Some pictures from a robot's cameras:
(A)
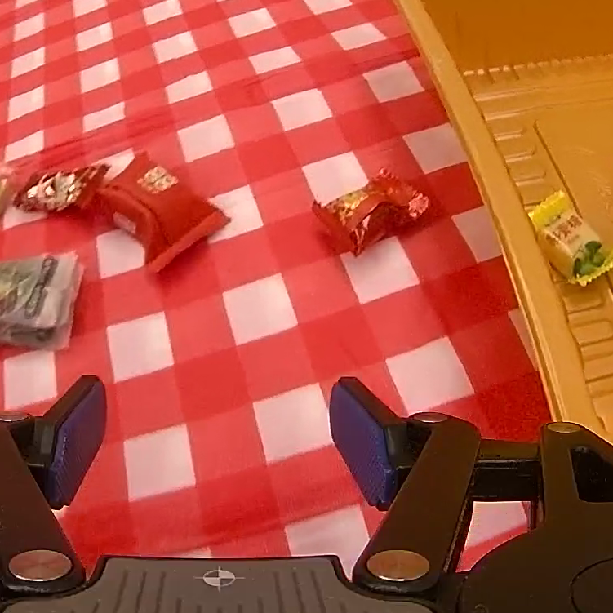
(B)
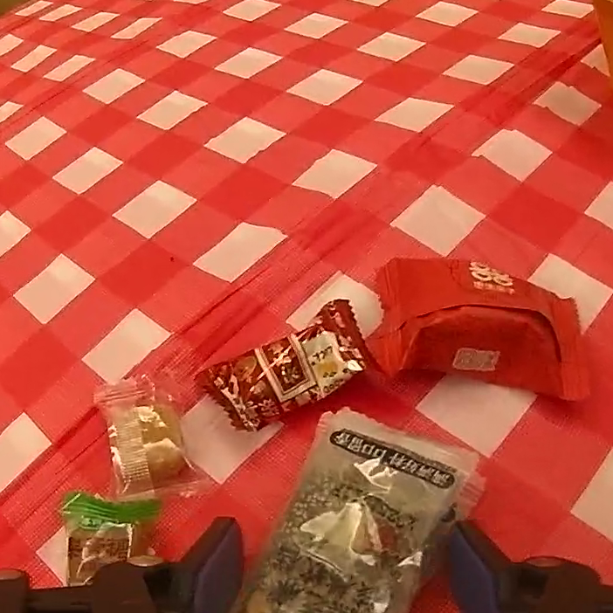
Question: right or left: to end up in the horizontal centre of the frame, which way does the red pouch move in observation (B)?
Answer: left

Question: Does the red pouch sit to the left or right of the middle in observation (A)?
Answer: left

